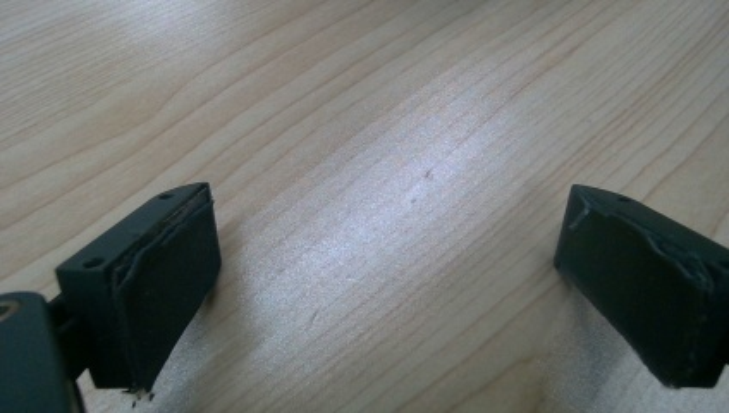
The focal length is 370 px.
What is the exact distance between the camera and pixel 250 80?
12.3cm

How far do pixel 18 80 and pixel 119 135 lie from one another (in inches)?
1.70

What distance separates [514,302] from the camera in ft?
0.32

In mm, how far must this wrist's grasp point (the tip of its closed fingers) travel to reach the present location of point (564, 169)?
52

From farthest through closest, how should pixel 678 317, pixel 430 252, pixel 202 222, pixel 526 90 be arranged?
pixel 526 90
pixel 430 252
pixel 202 222
pixel 678 317

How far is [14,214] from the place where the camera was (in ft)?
0.34

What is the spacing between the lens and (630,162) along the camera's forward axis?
11.3 centimetres

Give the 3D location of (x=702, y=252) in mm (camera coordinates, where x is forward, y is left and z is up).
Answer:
(59, -54, -7)

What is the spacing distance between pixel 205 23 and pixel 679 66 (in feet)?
0.55

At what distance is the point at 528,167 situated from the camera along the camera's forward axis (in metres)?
0.11

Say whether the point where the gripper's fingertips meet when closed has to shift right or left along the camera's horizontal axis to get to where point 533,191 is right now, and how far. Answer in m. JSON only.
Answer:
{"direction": "right", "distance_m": 0.040}

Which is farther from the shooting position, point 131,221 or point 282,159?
point 282,159

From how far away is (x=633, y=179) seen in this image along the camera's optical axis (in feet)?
0.36

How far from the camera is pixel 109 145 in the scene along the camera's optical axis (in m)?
0.11

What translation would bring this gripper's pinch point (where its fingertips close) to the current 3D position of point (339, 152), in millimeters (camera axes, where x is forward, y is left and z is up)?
(1, 17, 18)

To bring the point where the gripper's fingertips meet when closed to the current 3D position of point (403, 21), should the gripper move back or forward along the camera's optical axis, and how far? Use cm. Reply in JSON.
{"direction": "forward", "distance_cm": 2.3}

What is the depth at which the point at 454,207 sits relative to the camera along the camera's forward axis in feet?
0.35

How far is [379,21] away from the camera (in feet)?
0.44

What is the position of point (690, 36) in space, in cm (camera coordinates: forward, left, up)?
(13.5, -11.8, 6.2)

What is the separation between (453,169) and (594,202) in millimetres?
43

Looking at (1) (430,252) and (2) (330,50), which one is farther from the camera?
(2) (330,50)

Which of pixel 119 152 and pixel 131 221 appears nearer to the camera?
pixel 131 221

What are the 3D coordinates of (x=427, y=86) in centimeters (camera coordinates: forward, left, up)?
(12.3, -2.1, 4.0)

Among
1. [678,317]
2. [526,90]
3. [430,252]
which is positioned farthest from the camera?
[526,90]

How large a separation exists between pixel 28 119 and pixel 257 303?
9.5cm

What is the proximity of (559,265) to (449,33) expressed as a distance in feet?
0.29
